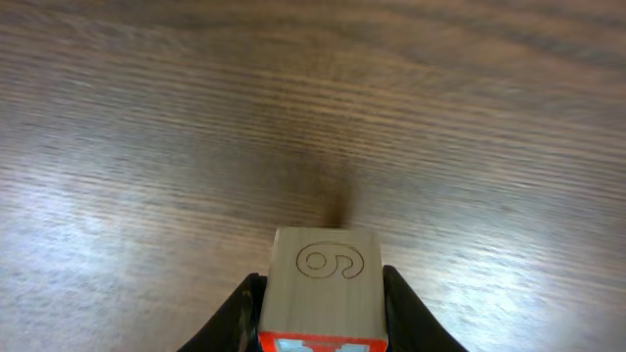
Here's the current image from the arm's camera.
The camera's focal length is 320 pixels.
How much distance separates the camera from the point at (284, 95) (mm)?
105
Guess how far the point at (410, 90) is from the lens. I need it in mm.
102
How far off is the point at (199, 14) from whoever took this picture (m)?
0.099
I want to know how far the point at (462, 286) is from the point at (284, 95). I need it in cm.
9.9
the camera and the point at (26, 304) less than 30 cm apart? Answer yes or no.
yes
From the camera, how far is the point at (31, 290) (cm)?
13.8
